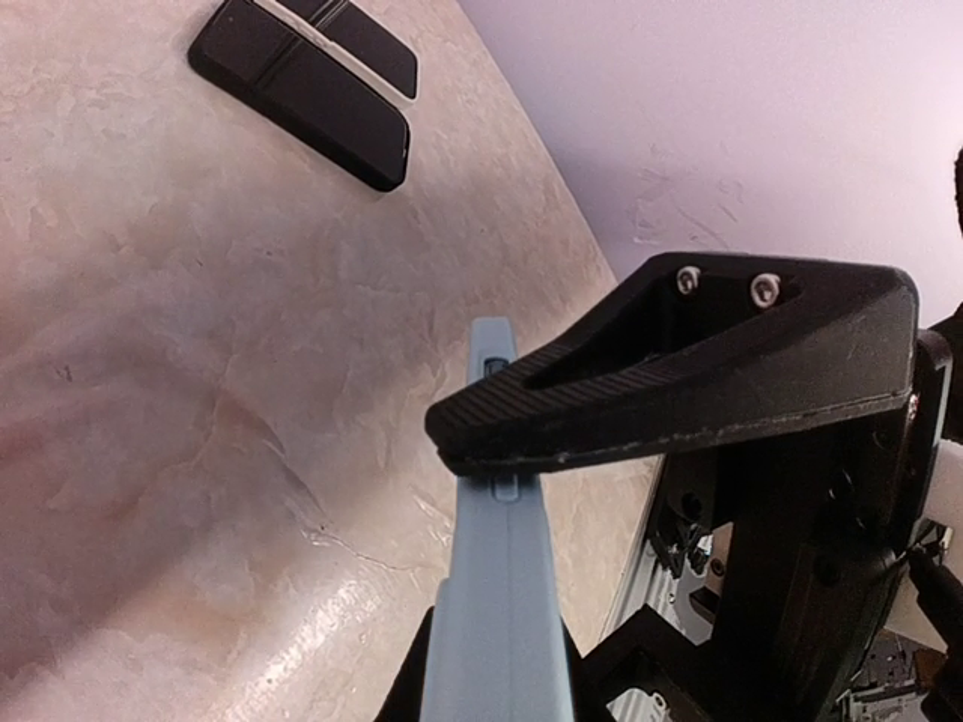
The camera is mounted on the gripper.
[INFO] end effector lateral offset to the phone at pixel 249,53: Left: 13 centimetres.
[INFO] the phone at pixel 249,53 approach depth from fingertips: 22 centimetres.
